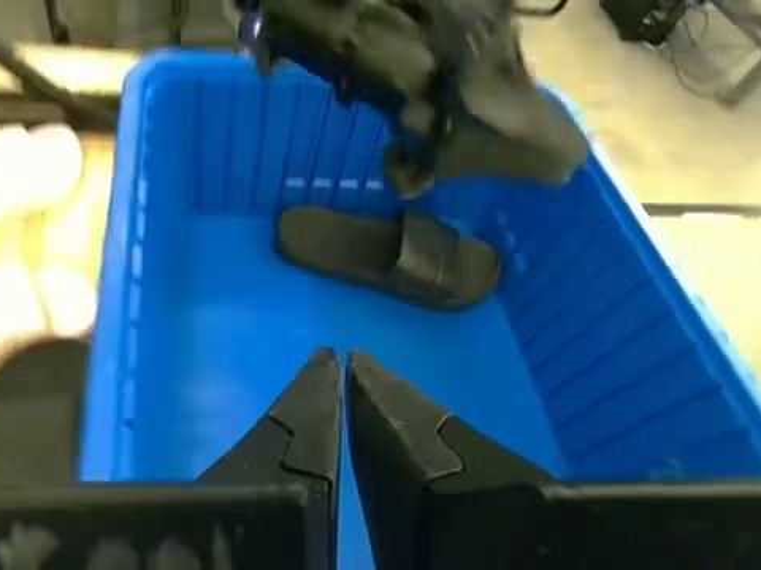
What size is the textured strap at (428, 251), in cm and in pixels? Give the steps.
True size ≈ 8.9 cm
Endpoints: (423, 296), (432, 219)
Apparent size = sqrt((432 - 423)^2 + (296 - 219)^2) = 78 px
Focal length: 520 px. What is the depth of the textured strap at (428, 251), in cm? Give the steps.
Depth = focal length * true size / apparent size = 520 * 8.9 / 78 = 59.3 cm
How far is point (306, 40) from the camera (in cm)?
30.7
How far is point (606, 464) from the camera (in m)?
0.44
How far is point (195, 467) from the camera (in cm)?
45.4
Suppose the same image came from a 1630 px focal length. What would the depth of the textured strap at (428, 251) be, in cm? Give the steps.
Depth = focal length * true size / apparent size = 1630 * 8.9 / 78 = 186.0 cm
